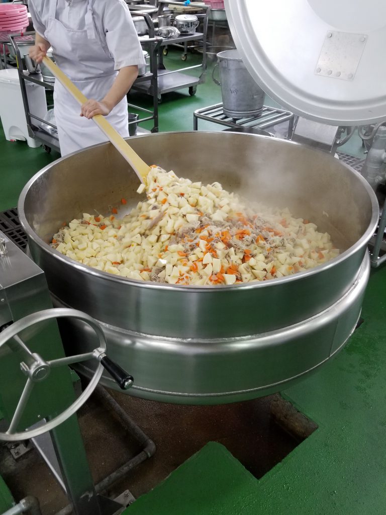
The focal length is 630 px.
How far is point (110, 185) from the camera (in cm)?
290.2
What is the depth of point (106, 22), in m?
3.075
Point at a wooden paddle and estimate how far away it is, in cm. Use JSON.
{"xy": [101, 123], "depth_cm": 285.7}
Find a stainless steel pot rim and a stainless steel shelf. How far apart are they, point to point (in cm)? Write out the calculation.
Stainless steel pot rim: pixel (200, 287), depth: about 188.7 cm
Stainless steel shelf: pixel (251, 122), depth: about 422.7 cm
Offset in the image plane: about 106.3 cm
Depth offset = 422.7 - 188.7 = 234.0 cm
Distance = sqrt(offset in the image plane^2 + depth offset^2) = sqrt(106.3^2 + 234.0^2) = 257.0 cm
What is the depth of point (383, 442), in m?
2.660
